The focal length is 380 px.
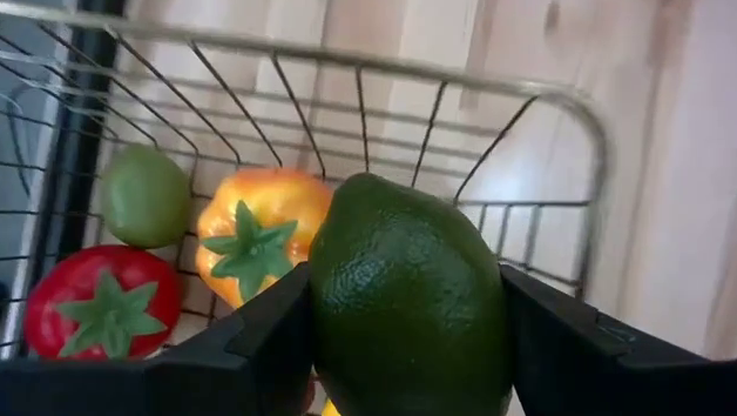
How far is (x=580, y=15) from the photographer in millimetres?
239

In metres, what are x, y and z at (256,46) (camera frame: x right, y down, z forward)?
(-0.038, -0.054, 0.128)

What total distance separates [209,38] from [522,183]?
0.630ft

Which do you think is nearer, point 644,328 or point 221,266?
point 221,266

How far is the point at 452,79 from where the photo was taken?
0.12 m

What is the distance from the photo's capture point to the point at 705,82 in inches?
9.20

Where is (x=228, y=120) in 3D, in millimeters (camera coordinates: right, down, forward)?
(-92, -58, 252)

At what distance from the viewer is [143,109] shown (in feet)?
0.84

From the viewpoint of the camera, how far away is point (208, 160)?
0.25 m

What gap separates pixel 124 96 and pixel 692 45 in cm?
36.6

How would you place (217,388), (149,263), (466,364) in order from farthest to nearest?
1. (149,263)
2. (466,364)
3. (217,388)

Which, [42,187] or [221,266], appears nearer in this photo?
[221,266]

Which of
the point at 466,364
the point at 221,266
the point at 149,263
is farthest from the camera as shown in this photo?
the point at 149,263

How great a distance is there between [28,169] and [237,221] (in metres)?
0.17

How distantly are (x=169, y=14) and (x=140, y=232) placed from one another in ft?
0.49

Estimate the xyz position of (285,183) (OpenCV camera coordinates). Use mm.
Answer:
(-41, -12, 189)

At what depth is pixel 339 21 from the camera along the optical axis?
0.815 feet

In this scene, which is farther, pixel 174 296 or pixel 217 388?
pixel 174 296

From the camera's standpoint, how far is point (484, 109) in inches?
9.51

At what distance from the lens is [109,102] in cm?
25.6

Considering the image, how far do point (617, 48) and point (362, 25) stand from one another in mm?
163

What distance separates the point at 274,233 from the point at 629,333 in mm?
149

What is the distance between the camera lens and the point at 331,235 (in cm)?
9.3
